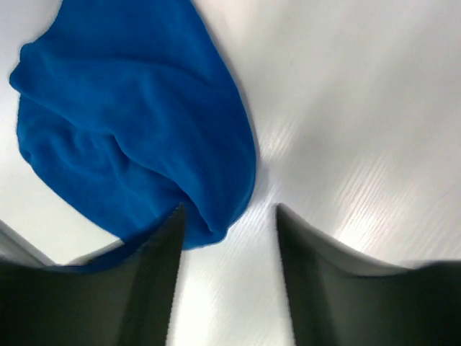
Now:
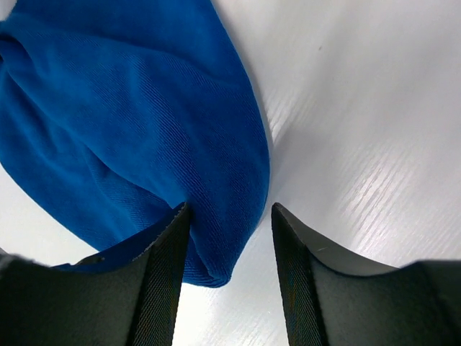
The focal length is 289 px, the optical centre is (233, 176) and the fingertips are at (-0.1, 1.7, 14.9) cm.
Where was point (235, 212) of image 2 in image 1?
[228, 185]
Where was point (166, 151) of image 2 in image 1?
[175, 139]
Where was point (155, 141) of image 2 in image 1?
[167, 133]
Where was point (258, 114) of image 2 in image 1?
[244, 115]
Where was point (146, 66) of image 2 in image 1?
[156, 78]
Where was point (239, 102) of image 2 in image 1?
[230, 105]
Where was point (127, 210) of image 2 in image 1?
[144, 196]
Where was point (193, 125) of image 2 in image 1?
[195, 121]
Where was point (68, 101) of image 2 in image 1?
[91, 110]
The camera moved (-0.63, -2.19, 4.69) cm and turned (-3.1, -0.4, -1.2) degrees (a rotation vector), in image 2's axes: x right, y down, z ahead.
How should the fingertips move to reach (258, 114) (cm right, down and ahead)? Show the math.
Match in image 1: (244, 115)
Lens distortion: small, but the shift is too small to rely on once the turn is undone
Depth by eye: about 19.4 cm
Right of the camera = (x - centre x) * depth / focal length = (258 - 233) * 19.4 / 289 = 1.7 cm
Down from the camera = (y - centre y) * depth / focal length = (114 - 176) * 19.4 / 289 = -4.2 cm
From the fingertips = (right, down, depth) - fingertips = (1.7, -4.2, 19.4) - (-0.1, 1.7, 14.9) = (1.8, -5.9, 4.5) cm
Between the fingers? no
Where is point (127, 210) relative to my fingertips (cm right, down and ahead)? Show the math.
Match in image 1: (144, 196)
Lens distortion: small
Without the rotation = (144, 196) rotated by (3.1, 0.4, 1.2) degrees = (146, 178)
Parallax in y = 178 - 210 = -32 px
Pixels from centre = 178 - 176 = 2 px
Depth = (focal length * move down - pixels from centre * move ahead) / parallax = (289 * (-2.19) - 2 * 4.69) / (-32) = (-632.91 - 9.38) / (-32) = -642.29 / (-32) = 20.1 cm
Right of the camera = (x - centre x) * depth / focal length = (127 - 233) * 20.1 / 289 = -7.4 cm
Down from the camera = (y - centre y) * depth / focal length = (210 - 176) * 20.1 / 289 = 2.4 cm
From the fingertips = (right, down, depth) - fingertips = (-7.4, 2.4, 20.1) - (-0.1, 1.7, 14.9) = (-7.3, 0.7, 5.2) cm
Between the fingers? no
